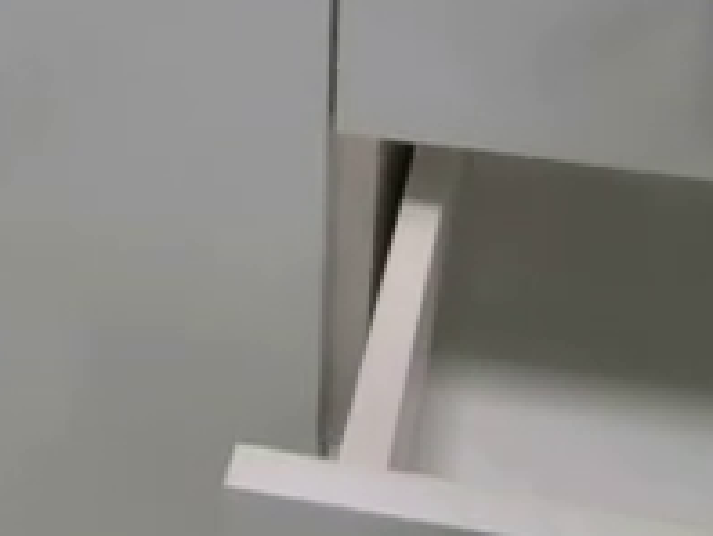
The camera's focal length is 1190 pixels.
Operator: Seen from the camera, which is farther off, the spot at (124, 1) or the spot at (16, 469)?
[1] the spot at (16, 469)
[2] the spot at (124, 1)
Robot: [1] the spot at (16, 469)
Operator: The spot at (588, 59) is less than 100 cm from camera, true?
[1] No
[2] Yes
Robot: [2] Yes
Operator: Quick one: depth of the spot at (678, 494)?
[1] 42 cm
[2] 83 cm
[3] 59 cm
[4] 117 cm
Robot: [3] 59 cm
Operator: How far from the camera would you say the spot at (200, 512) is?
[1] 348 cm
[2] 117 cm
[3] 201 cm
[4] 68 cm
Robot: [4] 68 cm
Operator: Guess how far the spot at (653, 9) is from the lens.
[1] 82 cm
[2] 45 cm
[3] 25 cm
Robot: [2] 45 cm
